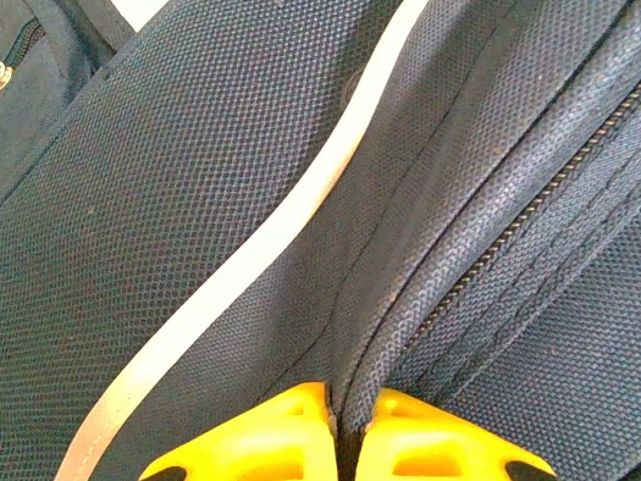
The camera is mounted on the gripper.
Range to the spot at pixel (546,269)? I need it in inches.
The camera is 3.6 in from the spot at pixel (546,269).
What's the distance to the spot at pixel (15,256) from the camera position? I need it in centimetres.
The depth is 14.5 cm.
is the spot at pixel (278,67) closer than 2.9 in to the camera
nope
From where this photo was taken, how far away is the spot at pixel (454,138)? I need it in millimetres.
Roughly 84 mm from the viewpoint.
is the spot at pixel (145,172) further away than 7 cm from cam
yep
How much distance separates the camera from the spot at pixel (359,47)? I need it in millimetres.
Around 123 mm.
